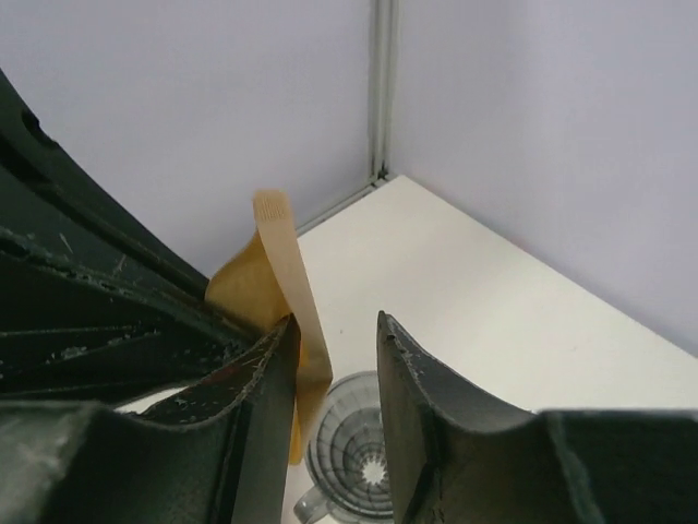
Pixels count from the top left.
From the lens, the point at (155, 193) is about 0.583 meters away.
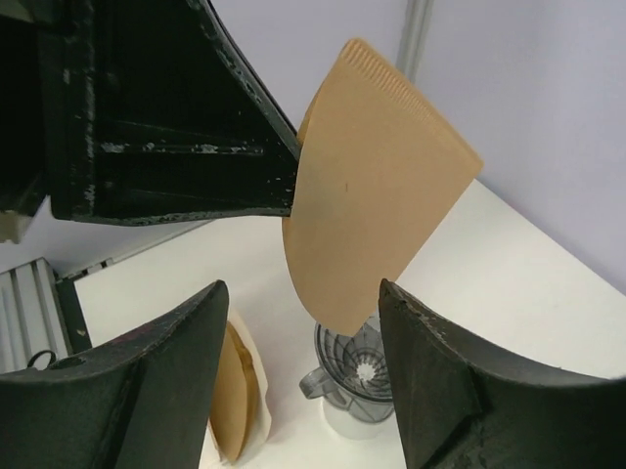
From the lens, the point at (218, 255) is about 0.618 meters away.
